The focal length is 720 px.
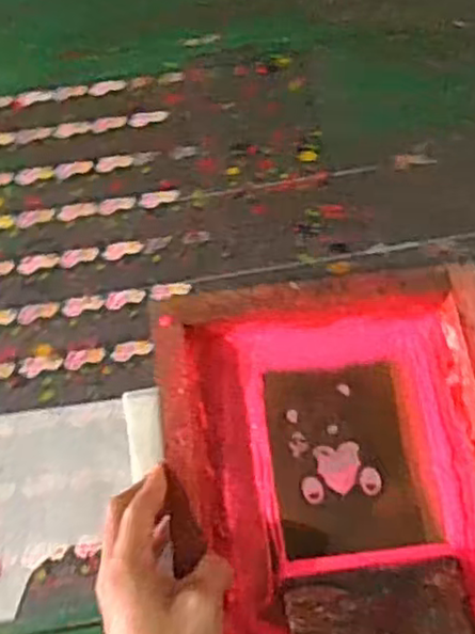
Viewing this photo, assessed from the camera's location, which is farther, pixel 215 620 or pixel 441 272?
pixel 441 272

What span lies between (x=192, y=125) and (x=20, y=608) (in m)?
0.461

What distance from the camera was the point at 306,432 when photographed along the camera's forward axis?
1.753ft

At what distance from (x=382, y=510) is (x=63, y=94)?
0.519 meters

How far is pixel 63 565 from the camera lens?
21.62 inches

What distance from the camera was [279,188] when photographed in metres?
0.681

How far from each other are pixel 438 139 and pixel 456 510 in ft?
1.254

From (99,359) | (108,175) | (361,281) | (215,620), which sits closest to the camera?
(215,620)

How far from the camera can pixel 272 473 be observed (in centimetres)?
52.5

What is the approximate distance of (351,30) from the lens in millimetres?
767

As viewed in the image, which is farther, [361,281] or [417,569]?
[361,281]

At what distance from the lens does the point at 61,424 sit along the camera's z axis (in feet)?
1.944

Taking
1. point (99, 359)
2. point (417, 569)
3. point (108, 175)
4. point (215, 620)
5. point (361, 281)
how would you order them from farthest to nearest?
1. point (108, 175)
2. point (99, 359)
3. point (361, 281)
4. point (417, 569)
5. point (215, 620)

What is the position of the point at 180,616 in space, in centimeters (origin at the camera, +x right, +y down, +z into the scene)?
(-3.2, 16.9, 42.0)

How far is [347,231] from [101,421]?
0.278 m

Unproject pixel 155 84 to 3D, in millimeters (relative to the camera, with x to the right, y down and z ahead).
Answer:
(-86, -244, 754)

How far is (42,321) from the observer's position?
63.8cm

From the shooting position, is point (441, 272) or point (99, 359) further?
point (99, 359)

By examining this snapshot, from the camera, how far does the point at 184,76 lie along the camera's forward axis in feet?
2.485

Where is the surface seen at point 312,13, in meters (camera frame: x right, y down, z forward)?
(0.082, -0.334, 0.778)

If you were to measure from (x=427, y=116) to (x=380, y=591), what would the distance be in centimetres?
47.4

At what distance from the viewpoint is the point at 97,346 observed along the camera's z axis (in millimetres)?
625

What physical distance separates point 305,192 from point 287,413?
0.239 metres
